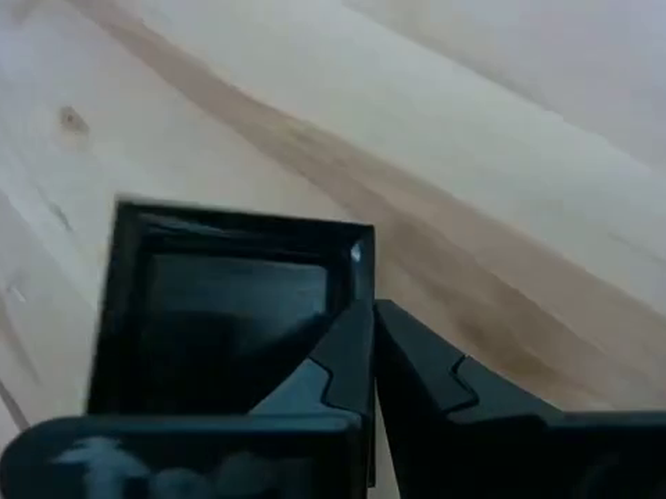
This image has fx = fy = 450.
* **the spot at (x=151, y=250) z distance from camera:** 116 mm
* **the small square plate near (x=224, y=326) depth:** 114 mm
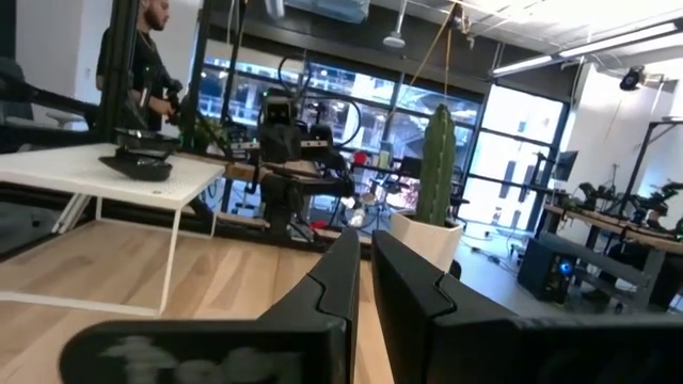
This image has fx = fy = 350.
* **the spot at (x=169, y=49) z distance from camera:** 3820 mm
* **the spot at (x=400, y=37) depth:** 4497 mm
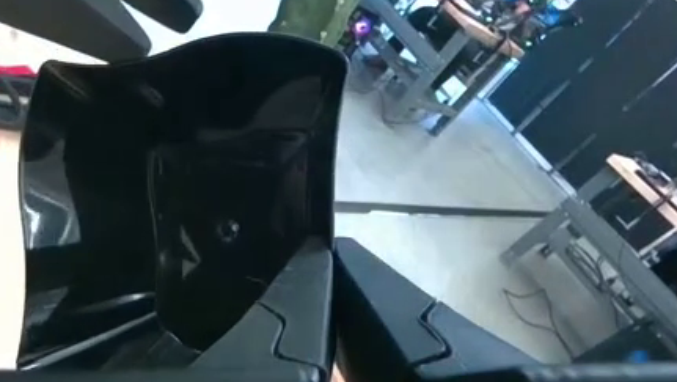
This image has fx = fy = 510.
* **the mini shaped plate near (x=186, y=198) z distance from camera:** 139 mm
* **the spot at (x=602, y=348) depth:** 2500 mm
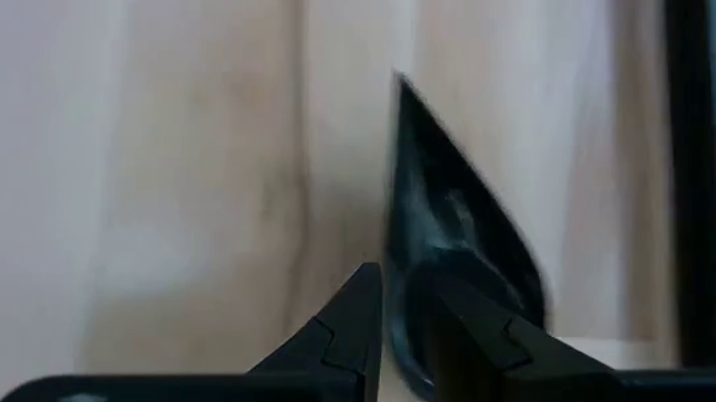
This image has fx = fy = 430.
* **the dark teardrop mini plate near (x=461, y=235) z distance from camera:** 115 mm
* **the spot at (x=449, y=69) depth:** 142 mm
